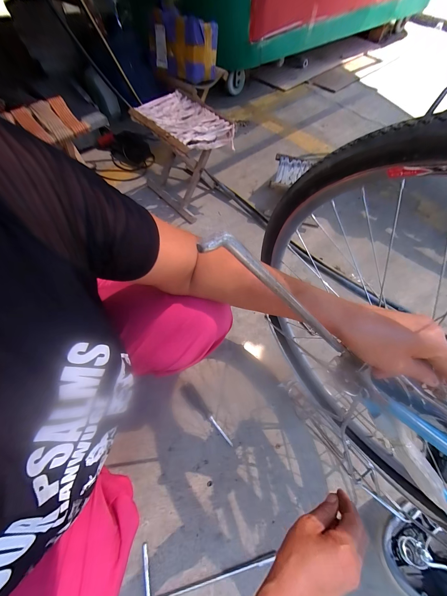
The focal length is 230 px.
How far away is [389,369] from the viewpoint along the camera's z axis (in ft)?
0.81

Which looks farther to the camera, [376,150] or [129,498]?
[129,498]

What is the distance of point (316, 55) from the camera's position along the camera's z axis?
166.0 cm

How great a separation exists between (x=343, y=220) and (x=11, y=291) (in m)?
1.23

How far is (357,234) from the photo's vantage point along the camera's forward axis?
110.6 centimetres

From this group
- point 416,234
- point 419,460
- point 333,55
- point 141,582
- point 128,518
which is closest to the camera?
point 419,460

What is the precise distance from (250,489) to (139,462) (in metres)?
0.29

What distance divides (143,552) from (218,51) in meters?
1.79

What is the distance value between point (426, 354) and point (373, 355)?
0.141ft

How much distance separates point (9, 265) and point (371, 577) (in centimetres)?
89.1

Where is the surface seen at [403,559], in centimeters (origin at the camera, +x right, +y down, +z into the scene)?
(35.7, 51.8, 46.5)

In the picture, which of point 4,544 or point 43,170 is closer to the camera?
point 43,170

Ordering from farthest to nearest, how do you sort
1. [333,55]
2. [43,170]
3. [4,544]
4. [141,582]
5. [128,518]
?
[333,55] → [141,582] → [128,518] → [4,544] → [43,170]

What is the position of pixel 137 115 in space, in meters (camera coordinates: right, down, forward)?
(-0.291, -0.617, 0.792)

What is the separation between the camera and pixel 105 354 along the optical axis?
239 mm

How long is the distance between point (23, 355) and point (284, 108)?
1.78 metres

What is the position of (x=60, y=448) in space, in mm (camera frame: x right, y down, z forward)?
(-150, 139, 216)

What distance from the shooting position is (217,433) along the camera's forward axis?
0.64m

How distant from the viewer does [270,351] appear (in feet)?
2.42

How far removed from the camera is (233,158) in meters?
1.19

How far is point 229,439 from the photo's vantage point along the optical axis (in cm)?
62.8

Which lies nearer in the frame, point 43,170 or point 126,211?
point 43,170

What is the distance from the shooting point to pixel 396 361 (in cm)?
23.6
